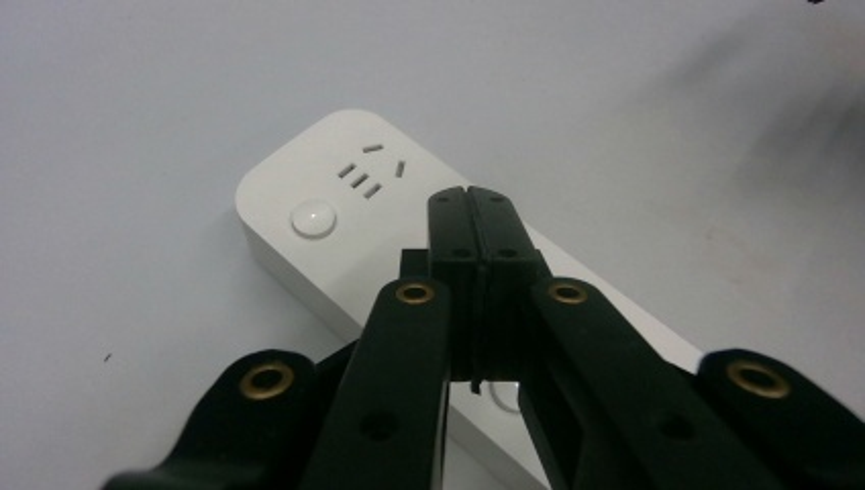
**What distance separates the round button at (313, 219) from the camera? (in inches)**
5.9

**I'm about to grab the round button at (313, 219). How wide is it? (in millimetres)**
15

